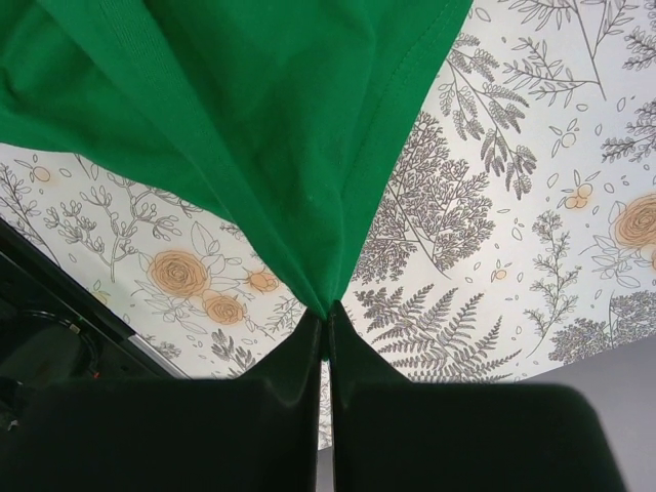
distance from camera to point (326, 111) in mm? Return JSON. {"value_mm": 195}
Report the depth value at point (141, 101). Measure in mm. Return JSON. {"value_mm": 187}
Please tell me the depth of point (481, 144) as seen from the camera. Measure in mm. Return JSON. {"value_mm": 222}
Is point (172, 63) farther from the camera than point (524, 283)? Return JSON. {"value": false}
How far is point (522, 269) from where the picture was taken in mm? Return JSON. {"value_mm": 271}
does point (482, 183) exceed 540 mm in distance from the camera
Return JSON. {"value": false}
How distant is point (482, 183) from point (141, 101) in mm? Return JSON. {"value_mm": 187}
